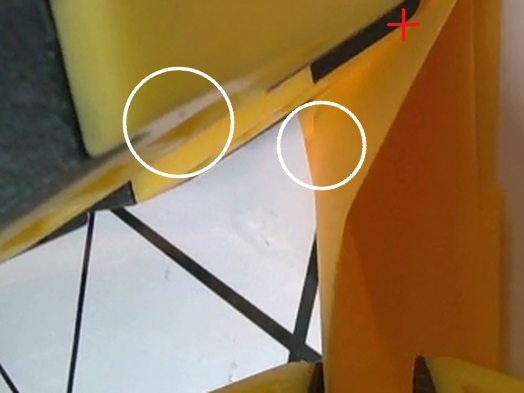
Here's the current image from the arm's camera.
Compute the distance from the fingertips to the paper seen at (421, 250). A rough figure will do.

roughly 2 centimeters

